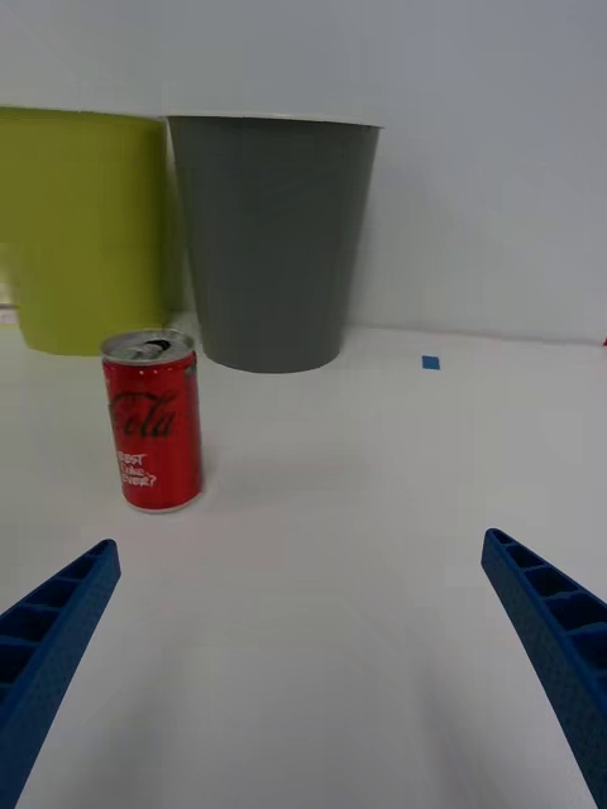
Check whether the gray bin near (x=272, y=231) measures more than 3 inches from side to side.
Yes.
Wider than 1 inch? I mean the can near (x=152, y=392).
Yes.
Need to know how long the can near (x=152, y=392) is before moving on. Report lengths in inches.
4
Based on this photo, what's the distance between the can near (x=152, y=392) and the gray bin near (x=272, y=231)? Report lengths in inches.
9
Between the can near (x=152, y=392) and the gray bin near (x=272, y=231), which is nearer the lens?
can
